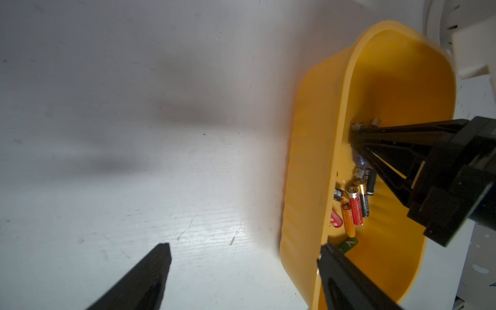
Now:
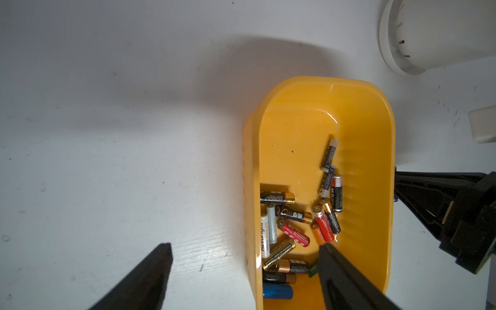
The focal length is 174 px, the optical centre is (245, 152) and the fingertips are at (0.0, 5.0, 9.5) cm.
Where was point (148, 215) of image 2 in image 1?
[182, 171]
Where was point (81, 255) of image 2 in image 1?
[95, 212]
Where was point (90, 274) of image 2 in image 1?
[104, 236]
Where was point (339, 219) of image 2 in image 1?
[369, 202]
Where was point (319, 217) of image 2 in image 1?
[353, 198]
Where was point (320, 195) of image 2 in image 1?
[356, 175]
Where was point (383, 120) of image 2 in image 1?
[445, 93]
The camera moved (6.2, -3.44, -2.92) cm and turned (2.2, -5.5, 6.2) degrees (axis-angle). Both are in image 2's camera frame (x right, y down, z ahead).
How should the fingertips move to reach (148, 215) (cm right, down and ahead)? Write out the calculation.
Same point in image 1: (182, 171)
Lens distortion: small
With the camera's turn undone = (182, 171) rotated by (-2.2, 5.5, -6.2) degrees = (203, 183)
Parallax in x = 203 - 148 = 55 px
Pixels from centre = 203 - 245 = -42 px
Depth = (focal length * move right - pixels from centre * move ahead) / parallax = (174 * 6.2 - (-42) * (-2.92)) / 55 = (1078.8 - 122.64) / 55 = 956.16 / 55 = 17.4 cm
Right of the camera: about -9.7 cm
Down from the camera: about 5.9 cm
From the fingertips = (right, down, depth) - fingertips = (-9.7, 5.9, 17.4) - (0.0, 5.0, 9.5) = (-9.7, 0.9, 7.9) cm
If I closed now, would that point be between the fingertips? no
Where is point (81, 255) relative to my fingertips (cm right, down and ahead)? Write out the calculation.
Same point in image 1: (95, 212)
Lens distortion: small
With the camera's turn undone = (95, 212) rotated by (-2.2, 5.5, -6.2) degrees = (127, 229)
Parallax in x = 127 - 81 = 46 px
Pixels from centre = 127 - 245 = -118 px
Depth = (focal length * move right - pixels from centre * move ahead) / parallax = (174 * 6.2 - (-118) * (-2.92)) / 46 = (1078.8 - 344.56) / 46 = 734.24 / 46 = 16.0 cm
Right of the camera: about -15.1 cm
Down from the camera: about 9.0 cm
From the fingertips = (right, down, depth) - fingertips = (-15.1, 9.0, 16.0) - (0.0, 5.0, 9.5) = (-15.1, 4.0, 6.5) cm
If I closed now, would that point be between the fingertips? no
